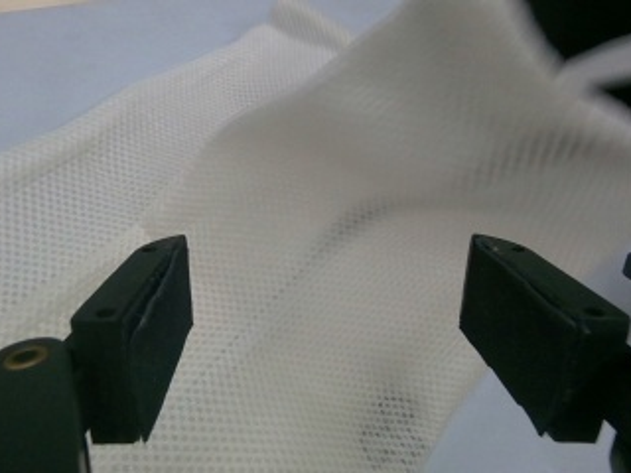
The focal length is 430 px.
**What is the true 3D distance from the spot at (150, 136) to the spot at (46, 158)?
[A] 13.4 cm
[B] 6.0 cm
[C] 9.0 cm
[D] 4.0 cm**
B

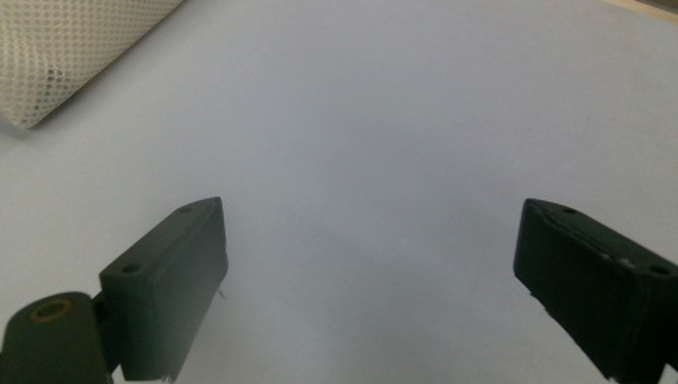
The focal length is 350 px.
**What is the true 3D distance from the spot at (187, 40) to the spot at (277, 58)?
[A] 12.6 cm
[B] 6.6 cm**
B

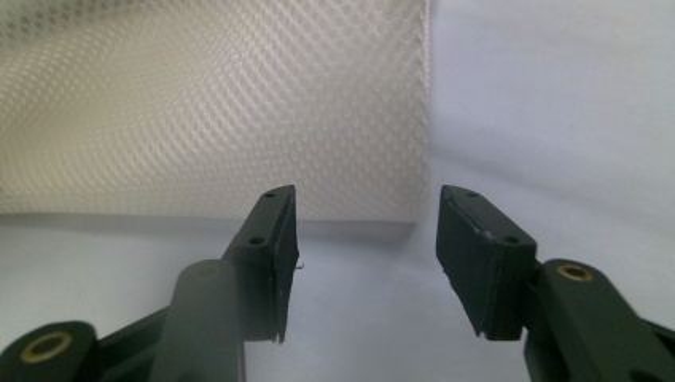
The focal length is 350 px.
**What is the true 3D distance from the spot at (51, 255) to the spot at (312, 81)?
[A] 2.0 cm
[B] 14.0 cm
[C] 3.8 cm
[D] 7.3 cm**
B

